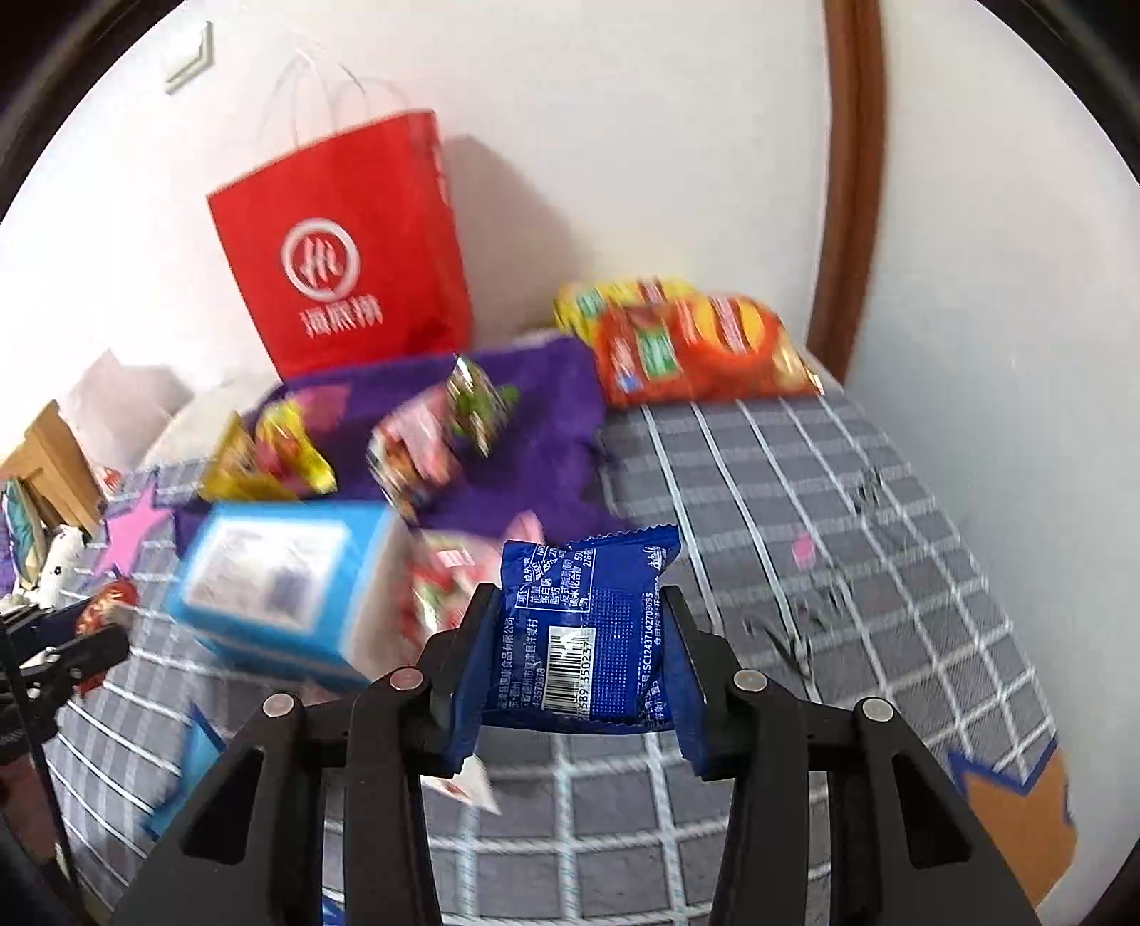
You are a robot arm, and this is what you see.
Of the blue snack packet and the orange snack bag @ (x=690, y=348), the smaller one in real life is the blue snack packet.
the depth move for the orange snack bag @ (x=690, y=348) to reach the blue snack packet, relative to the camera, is closer
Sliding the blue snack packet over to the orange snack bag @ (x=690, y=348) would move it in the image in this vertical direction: up.
